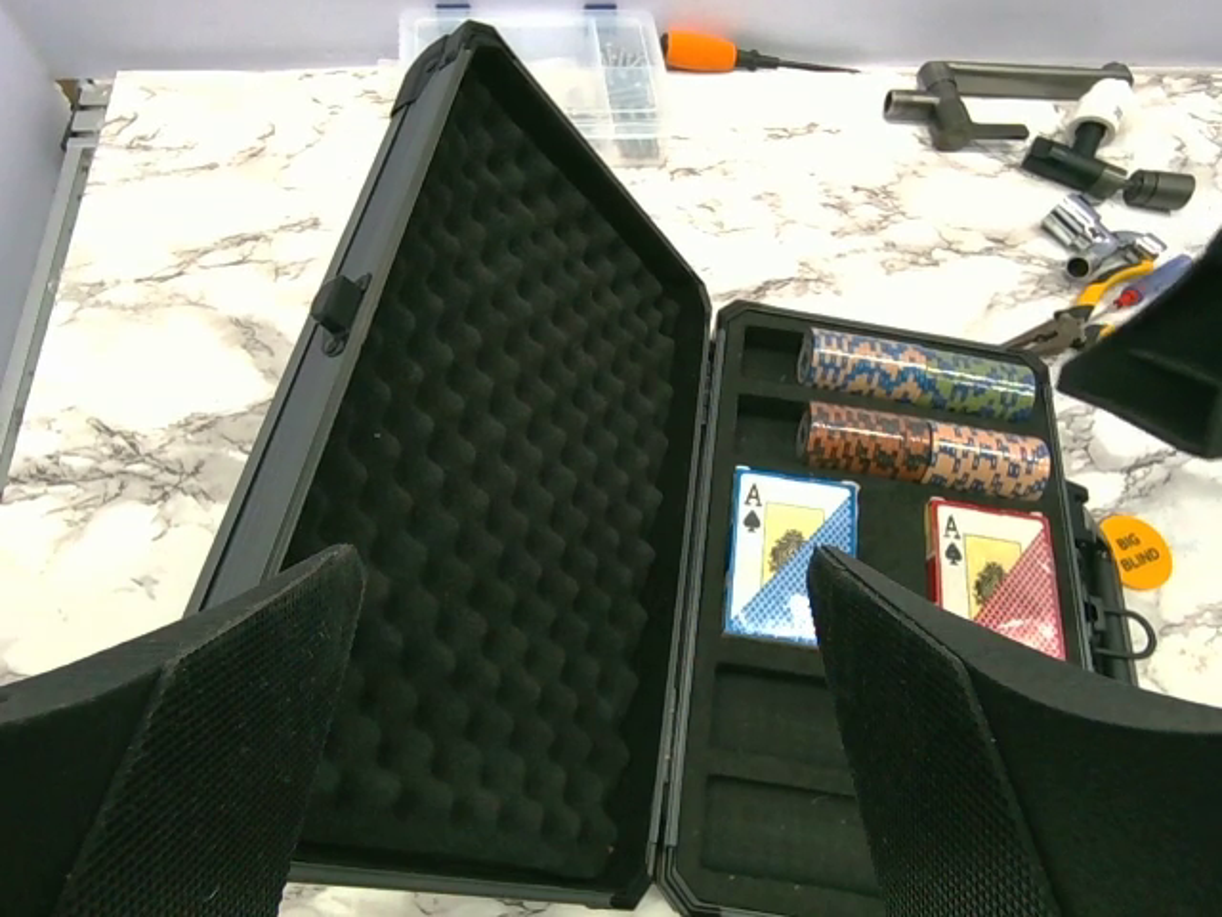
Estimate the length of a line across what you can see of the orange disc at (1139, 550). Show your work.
Physical size ~ 4.6 cm
Opposite edges: (1126, 516), (1154, 588)
Size in pixels = sqrt((1154 - 1126)**2 + (588 - 516)**2) = 77 px
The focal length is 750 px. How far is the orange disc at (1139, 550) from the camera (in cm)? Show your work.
Distance from the camera = focal length * physical size / size in pixels = 750 * 4.6 / 77 = 44.8 cm
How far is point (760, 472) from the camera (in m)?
0.403
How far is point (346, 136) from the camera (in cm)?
57.2
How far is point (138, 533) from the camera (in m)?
0.420
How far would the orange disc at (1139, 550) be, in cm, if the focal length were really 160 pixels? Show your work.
Distance from the camera = focal length * physical size / size in pixels = 160 * 4.6 / 77 = 9.6 cm
